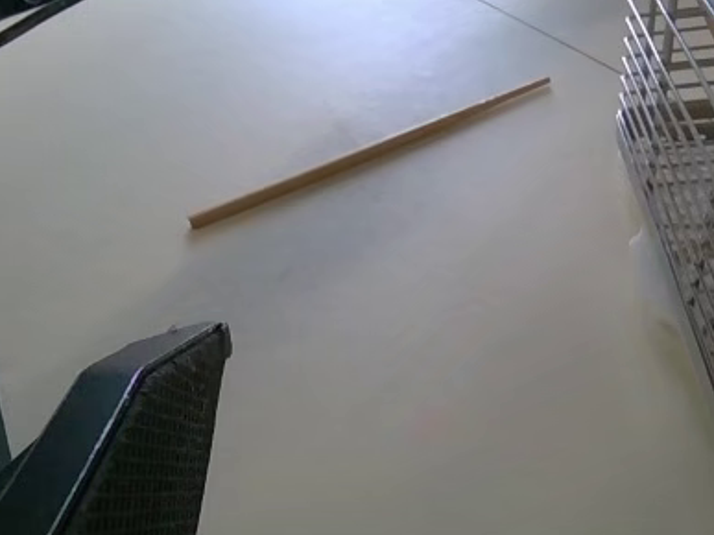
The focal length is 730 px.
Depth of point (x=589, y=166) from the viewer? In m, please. 0.389 metres
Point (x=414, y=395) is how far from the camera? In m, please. 0.295 metres
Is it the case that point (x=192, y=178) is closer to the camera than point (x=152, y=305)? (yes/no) no
